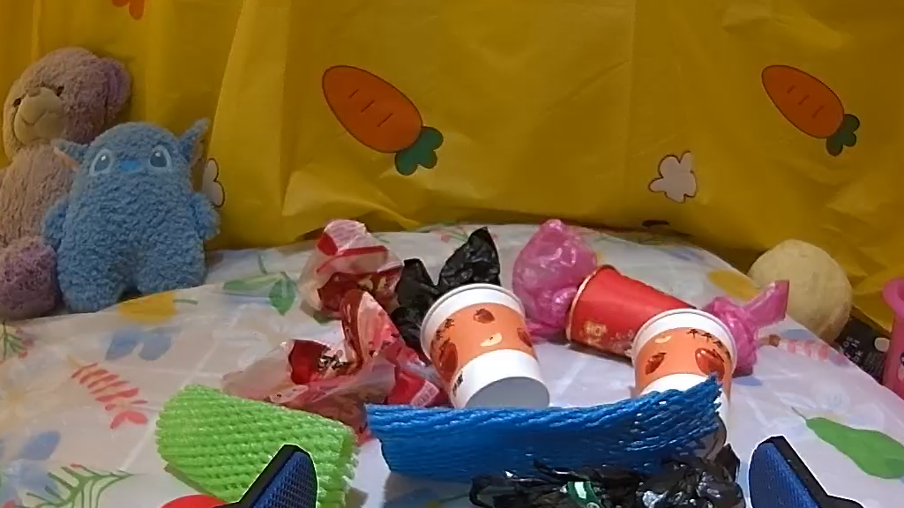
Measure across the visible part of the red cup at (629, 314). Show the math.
True size: about 6.1 cm
Edges: (610, 354), (645, 284)
Apparent size = sqrt((645 - 610)^2 + (354 - 284)^2) = 78 px
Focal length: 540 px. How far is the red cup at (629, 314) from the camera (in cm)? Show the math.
Distance from the camera = focal length * true size / apparent size = 540 * 6.1 / 78 = 42.2 cm
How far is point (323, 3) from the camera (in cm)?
49.4
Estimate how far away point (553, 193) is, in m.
0.612
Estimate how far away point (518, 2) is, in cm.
49.9
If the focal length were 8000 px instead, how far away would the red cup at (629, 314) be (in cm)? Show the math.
Distance from the camera = focal length * true size / apparent size = 8000 * 6.1 / 78 = 625.6 cm
